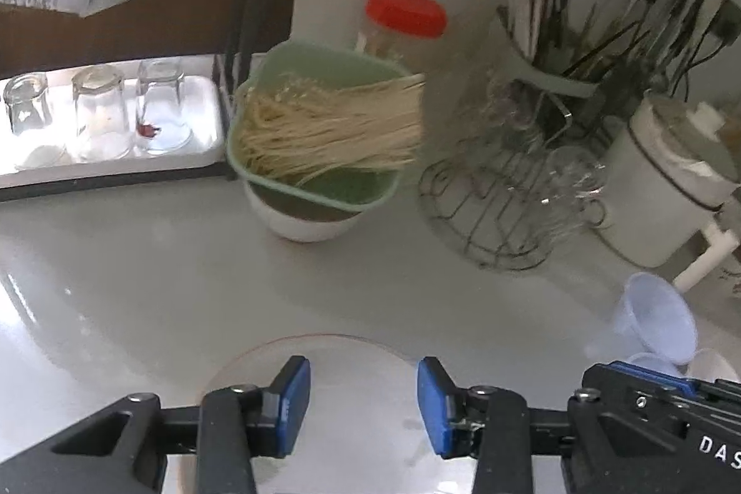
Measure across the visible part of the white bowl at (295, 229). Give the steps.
Physical size ≈ 8.1 cm
Opposite edges: (251, 205), (345, 232)
Apparent size = sqrt((345 - 251)^2 + (232 - 205)^2) = 98 px
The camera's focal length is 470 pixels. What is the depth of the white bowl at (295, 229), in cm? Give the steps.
Depth = focal length * physical size / apparent size = 470 * 8.1 / 98 = 38.8 cm
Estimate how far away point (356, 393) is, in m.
0.333
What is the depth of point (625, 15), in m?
0.554
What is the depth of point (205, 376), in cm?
32.5
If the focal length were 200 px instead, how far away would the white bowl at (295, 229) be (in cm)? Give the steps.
Depth = focal length * physical size / apparent size = 200 * 8.1 / 98 = 16.5 cm
